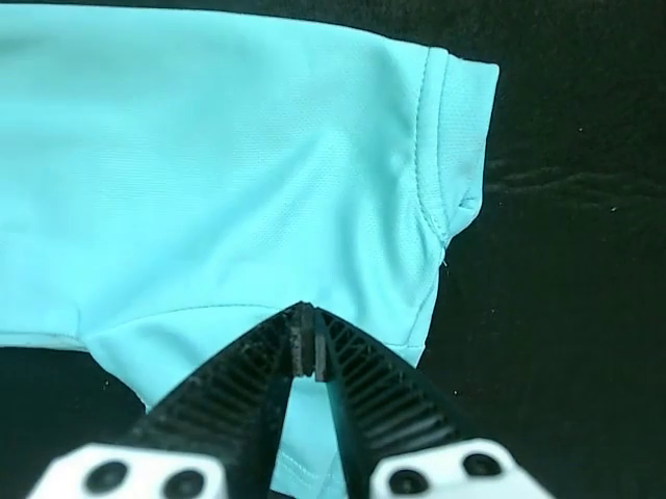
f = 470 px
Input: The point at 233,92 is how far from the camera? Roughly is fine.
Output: I'd say 19 centimetres.
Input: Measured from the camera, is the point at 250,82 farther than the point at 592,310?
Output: nope
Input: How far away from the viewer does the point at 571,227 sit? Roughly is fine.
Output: The depth is 22 centimetres.
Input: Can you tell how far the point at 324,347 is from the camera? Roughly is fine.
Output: 12 centimetres or so.
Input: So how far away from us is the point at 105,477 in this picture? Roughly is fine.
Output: Roughly 7 centimetres.
